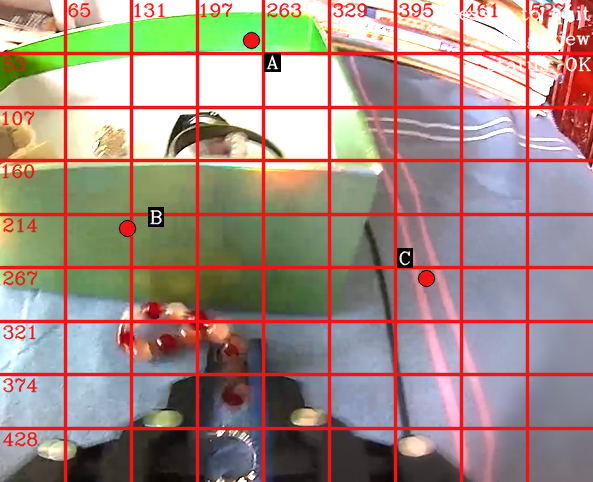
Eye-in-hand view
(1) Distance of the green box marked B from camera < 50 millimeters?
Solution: No
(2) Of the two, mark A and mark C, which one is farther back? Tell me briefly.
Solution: Mark A sits farther back.
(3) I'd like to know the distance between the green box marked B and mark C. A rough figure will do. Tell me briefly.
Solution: That's roughly 132 millimeters.
